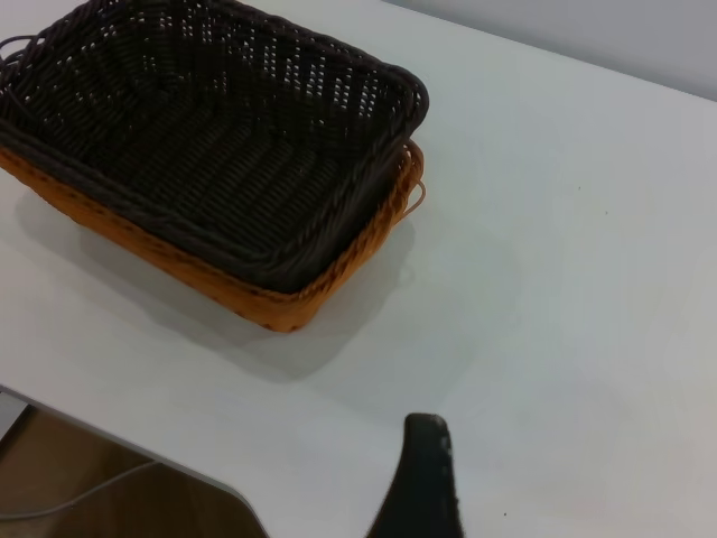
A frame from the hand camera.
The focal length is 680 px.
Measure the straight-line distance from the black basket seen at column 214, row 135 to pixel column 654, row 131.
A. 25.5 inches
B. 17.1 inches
B.
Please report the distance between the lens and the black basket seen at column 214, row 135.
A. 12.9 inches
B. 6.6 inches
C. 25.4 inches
C.
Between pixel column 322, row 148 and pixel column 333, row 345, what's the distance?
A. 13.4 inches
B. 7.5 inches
B.
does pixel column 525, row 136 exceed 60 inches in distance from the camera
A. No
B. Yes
A.
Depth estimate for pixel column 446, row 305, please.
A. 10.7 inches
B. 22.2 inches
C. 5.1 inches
B.
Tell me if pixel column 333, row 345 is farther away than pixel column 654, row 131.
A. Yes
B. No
B.
